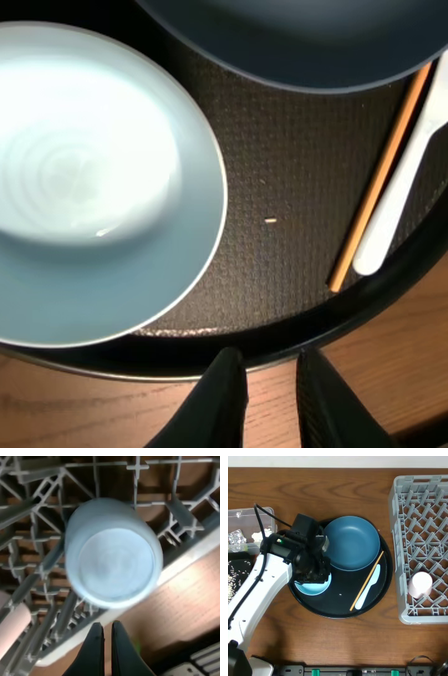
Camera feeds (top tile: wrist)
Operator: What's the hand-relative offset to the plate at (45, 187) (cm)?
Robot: left by 10.1cm, up by 0.8cm and forward by 9.9cm
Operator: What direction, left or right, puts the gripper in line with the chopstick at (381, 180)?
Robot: right
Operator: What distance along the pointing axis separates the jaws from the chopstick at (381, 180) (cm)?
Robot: 15.4cm
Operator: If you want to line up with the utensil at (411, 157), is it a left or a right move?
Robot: right
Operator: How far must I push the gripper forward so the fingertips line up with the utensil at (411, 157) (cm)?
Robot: 15.9cm
